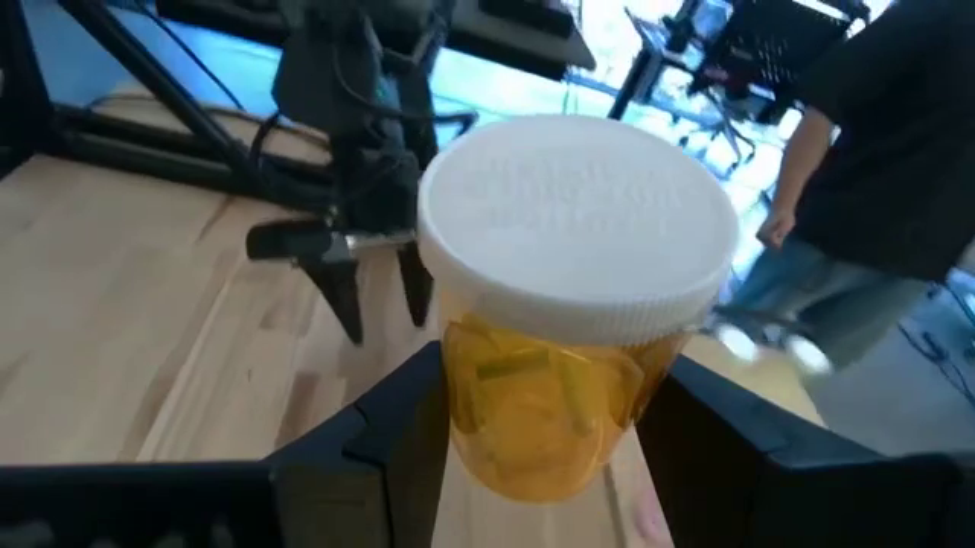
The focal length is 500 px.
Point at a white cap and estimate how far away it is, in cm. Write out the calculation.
Location: (576, 229)
Edge pixels: (419, 224), (736, 235)
Span in pixels = √((736 − 419)² + (235 − 224)²) = 317 px
Actual span ≈ 4.3 cm
Depth = focal length × actual span / span in pixels = 500 × 4.3 / 317 = 6.8 cm
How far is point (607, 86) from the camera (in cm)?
293.5
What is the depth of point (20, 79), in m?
0.453
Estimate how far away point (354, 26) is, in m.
0.290
